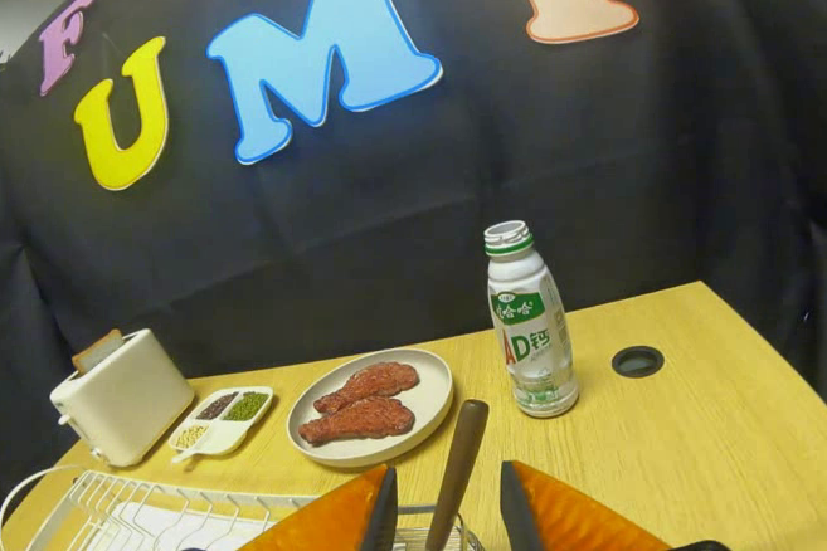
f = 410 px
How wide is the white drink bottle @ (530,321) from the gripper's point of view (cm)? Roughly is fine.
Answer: 6 centimetres
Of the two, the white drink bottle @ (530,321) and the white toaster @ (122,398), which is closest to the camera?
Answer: the white drink bottle
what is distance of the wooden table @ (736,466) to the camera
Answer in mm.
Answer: 224 millimetres
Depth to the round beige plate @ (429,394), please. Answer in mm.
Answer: 445 millimetres
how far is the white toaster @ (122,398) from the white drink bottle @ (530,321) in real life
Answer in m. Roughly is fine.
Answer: 0.60 metres
